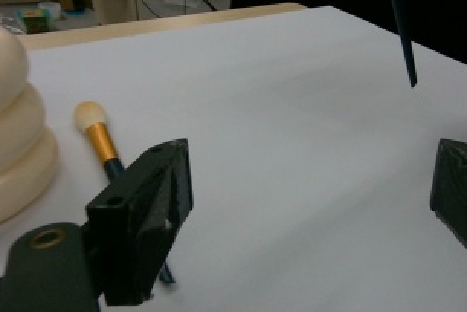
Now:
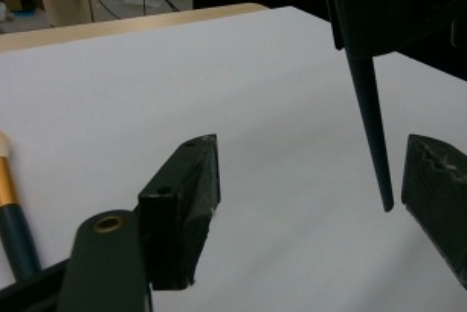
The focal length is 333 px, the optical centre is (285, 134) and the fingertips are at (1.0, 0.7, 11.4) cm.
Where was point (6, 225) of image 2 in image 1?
[114, 173]
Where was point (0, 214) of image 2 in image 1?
[108, 165]
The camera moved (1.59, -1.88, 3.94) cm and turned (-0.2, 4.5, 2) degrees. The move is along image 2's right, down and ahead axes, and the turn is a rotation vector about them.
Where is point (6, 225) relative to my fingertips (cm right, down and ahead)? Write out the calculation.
In image 1: (114, 173)
Lens distortion: small
Without the rotation = (114, 173) rotated by (0.2, -4.5, -2) degrees = (81, 180)
Parallax in x = 81 - 6 = 75 px
Pixels from centre = 81 - 285 = -204 px
Depth = (focal length * move right - pixels from centre * move ahead) / parallax = (333 * 1.59 - (-204) * 3.94) / 75 = (529.47 - (-803.76)) / 75 = 1333.23 / 75 = 17.8 cm
Right of the camera ≈ -15.1 cm
Down from the camera ≈ 4.9 cm
Offset = (right, down, depth) - fingertips = (-15.1, 4.9, 17.8) - (1.0, 0.7, 11.4) = (-16.1, 4.2, 6.4) cm
Between the fingers? no
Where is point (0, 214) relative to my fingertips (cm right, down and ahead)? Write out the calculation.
In image 1: (108, 165)
Lens distortion: small
Without the rotation = (108, 165) rotated by (0.2, -4.5, -2) degrees = (74, 172)
Parallax in x = 74 - 0 = 74 px
Pixels from centre = 74 - 285 = -211 px
Depth = (focal length * move right - pixels from centre * move ahead) / parallax = (333 * 1.59 - (-211) * 3.94) / 74 = (529.47 - (-831.34)) / 74 = 1360.81 / 74 = 18.4 cm
Right of the camera ≈ -16.0 cm
Down from the camera ≈ 4.5 cm
Offset = (right, down, depth) - fingertips = (-16.0, 4.5, 18.4) - (1.0, 0.7, 11.4) = (-17.0, 3.8, 7.0) cm
Between the fingers? no
